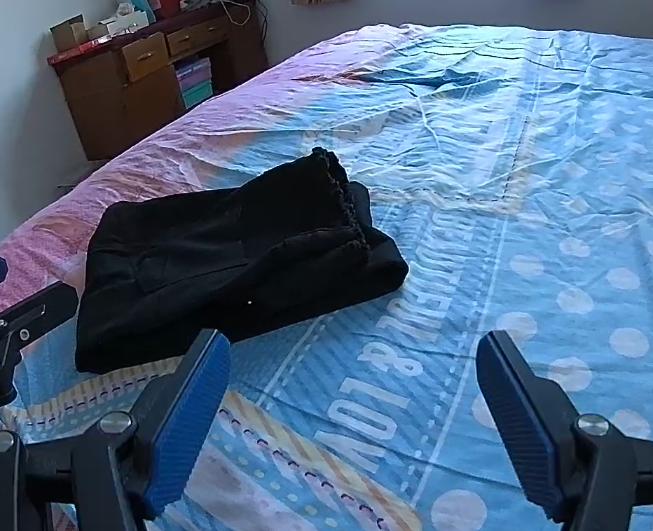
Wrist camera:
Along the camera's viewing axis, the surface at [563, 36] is 1.019 m out.
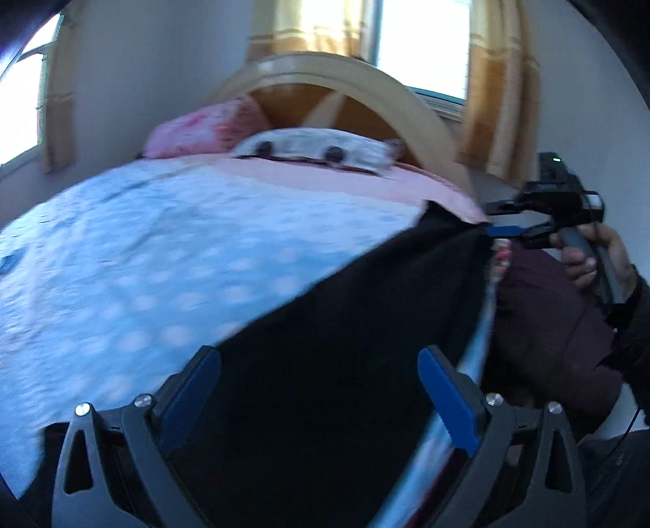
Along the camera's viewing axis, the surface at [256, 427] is 0.151 m out.
